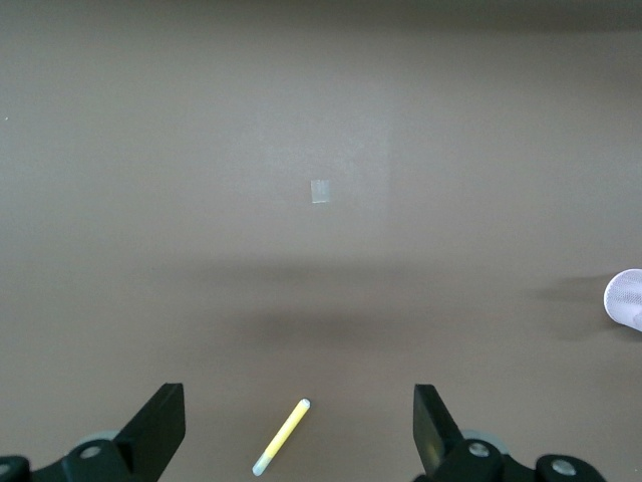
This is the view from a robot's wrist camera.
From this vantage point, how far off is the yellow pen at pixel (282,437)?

21.7 in

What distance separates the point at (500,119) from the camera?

20.2 in

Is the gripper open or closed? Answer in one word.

Open

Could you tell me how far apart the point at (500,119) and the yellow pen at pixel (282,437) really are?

20.8 in

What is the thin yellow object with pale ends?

A stick, like a pen or chalk

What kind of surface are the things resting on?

A plain greyish-beige surface

